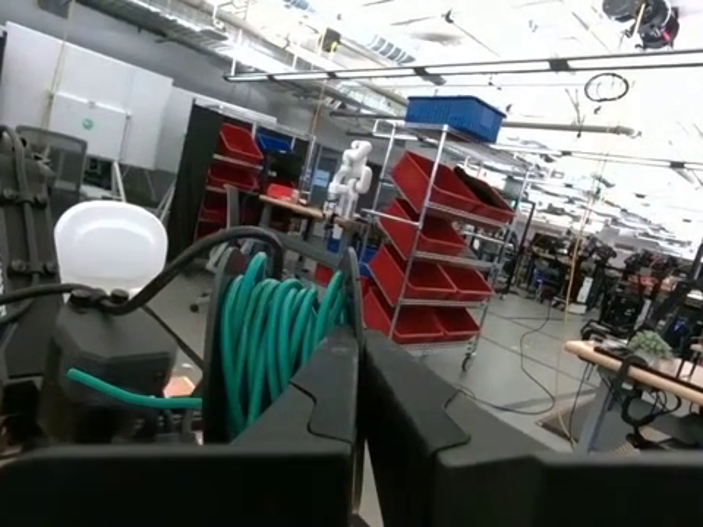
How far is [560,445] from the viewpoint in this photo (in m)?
2.950

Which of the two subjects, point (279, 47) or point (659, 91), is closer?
point (659, 91)

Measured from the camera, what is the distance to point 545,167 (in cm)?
529.1

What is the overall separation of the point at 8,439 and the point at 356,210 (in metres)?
3.425

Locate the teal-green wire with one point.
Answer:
(268,344)

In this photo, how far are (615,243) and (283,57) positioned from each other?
4.136m

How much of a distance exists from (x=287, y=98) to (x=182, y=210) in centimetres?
193.5

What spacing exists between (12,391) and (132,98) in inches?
190.76

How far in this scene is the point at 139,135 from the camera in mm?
4535

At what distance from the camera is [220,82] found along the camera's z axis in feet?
17.648

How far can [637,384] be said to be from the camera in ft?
6.781

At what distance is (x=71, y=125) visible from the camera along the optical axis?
401.6cm

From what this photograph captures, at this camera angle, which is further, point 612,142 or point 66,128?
point 612,142

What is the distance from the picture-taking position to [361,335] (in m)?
0.100

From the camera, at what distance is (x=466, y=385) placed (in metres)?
3.523

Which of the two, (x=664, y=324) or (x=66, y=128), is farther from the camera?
(x=66, y=128)

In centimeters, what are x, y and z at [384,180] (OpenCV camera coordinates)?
(23.8, -62.0, 359.4)

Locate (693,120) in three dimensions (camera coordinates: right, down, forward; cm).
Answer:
(309.4, -129.9, 454.3)
